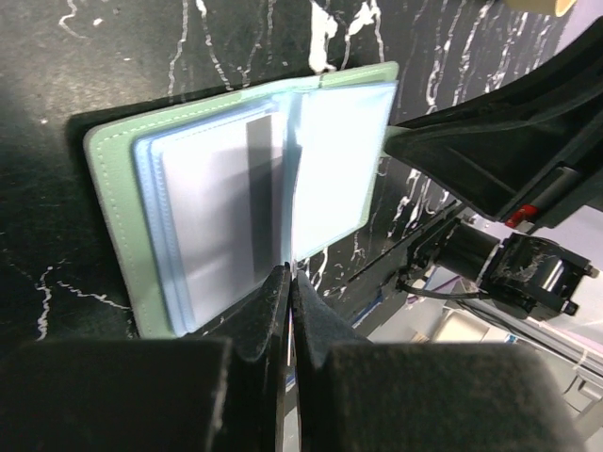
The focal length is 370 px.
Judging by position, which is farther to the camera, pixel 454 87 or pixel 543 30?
pixel 543 30

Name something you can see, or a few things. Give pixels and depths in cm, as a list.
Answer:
- pale green cover (111, 188): 11.1 cm

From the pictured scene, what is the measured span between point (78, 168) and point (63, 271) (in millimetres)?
35

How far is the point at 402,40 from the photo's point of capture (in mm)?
209

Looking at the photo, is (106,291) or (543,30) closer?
(106,291)

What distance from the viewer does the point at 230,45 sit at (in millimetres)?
128

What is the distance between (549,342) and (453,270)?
388 millimetres

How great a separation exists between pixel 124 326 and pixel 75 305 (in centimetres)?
2.6

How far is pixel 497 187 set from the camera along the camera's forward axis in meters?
0.210

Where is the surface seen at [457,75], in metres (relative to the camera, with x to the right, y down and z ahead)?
(0.129, -0.122, 0.292)

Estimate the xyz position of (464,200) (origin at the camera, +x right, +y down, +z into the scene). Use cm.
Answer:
(10.4, -1.7, 22.4)

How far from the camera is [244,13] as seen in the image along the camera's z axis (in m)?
0.127

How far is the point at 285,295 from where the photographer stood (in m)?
0.117

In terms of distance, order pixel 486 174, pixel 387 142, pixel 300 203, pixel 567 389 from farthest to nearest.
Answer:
pixel 567 389 > pixel 387 142 > pixel 486 174 > pixel 300 203

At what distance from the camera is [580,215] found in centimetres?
61.3

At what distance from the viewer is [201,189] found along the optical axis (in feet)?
0.440

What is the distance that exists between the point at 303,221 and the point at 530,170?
0.404 feet

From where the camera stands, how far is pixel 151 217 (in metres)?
0.124
